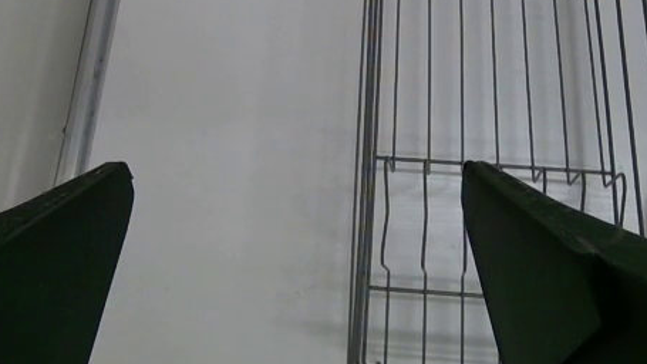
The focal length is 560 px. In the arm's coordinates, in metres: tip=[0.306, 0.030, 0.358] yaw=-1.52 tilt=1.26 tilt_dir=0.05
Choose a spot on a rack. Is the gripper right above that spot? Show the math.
Rack: at (526, 47)
Spot straight below the gripper: (305, 278)
Gap right in the image ≈ 0.214 m
Gap up in the image ≈ 0.212 m
Image right, in the arm's axes = (cos(yaw), sin(yaw)) = (cos(-1.52), sin(-1.52)) = (0.051, -0.999)
Image up, in the arm's axes = (-sin(yaw), cos(yaw)) = (0.999, 0.051)
Move = gap right × image right + gap up × image up = 0.214 × (0.051, -0.999) + 0.212 × (0.999, 0.051) = (0.223, -0.203) m
New position = tip + move = (0.306, 0.030) + (0.223, -0.203) = (0.529, -0.173) m
Distance to move = √(0.223² + (-0.203)²) = 0.302 m
Lined up (within 0.02 m)? 0.302 ≥ 0.02, so no
